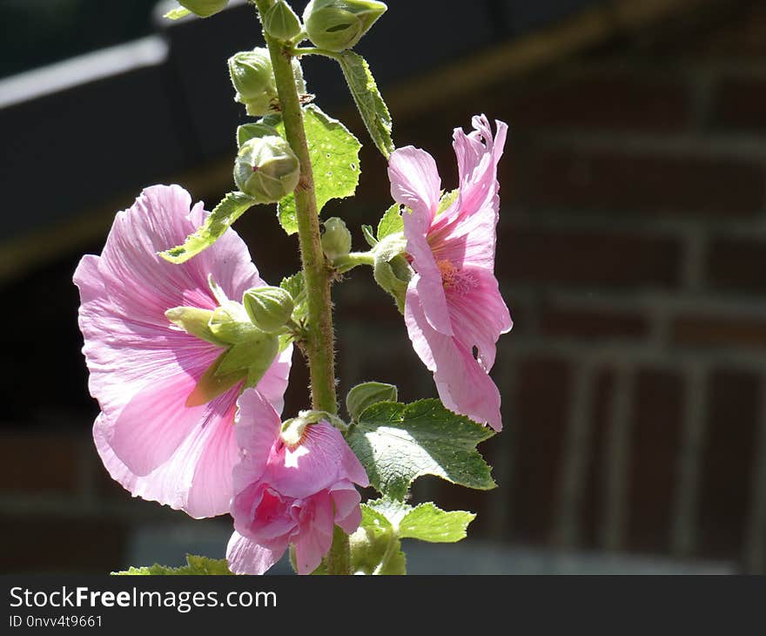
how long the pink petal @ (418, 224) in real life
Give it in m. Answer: About 0.057 meters
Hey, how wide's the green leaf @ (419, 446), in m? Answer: About 0.041 meters
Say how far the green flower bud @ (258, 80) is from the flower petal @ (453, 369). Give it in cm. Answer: About 11.0 centimeters
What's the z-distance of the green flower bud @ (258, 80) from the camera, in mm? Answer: About 637 millimeters
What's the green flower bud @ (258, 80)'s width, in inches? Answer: About 0.7 inches
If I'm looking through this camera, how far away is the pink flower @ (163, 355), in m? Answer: About 0.660 meters
